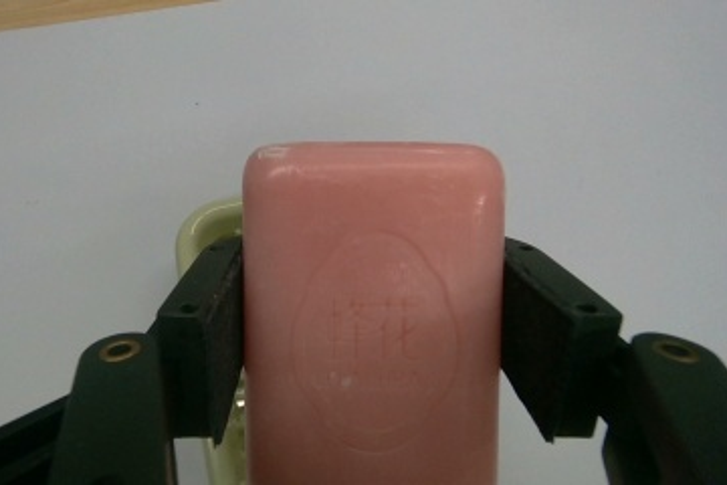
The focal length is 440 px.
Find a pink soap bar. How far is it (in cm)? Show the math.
Pixel: (374, 223)
Edge pixels: (247, 314), (499, 314)
Size in pixels = 499 − 247 = 252 px
Physical size ≈ 4.7 cm
Distance = focal length × physical size ÷ size in pixels = 440 × 4.7 ÷ 252 = 8.2 cm
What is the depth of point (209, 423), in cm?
7.1
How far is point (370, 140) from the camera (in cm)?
23.7
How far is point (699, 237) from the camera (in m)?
0.22
